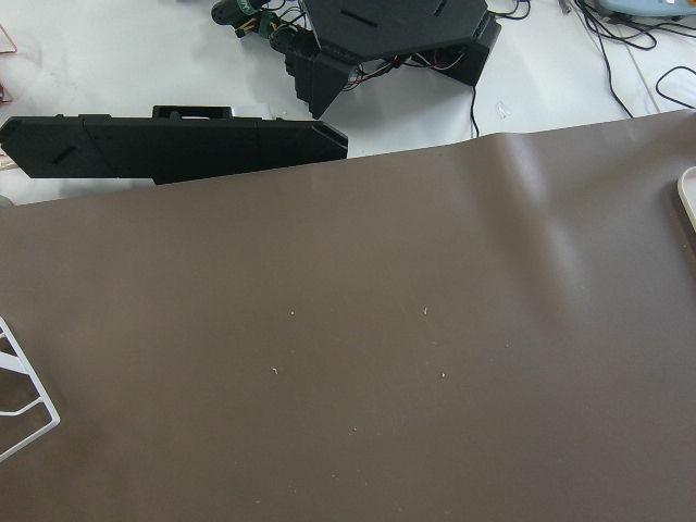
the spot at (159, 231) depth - 56 cm.
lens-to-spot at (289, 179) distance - 60 cm.
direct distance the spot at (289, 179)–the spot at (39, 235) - 28 cm.
